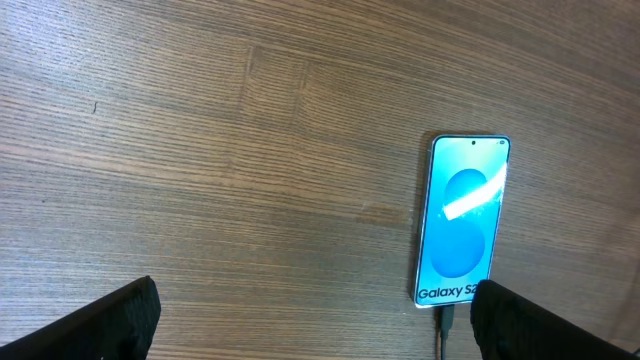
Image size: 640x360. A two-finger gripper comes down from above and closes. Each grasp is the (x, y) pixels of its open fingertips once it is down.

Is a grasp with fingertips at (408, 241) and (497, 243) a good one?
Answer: Yes

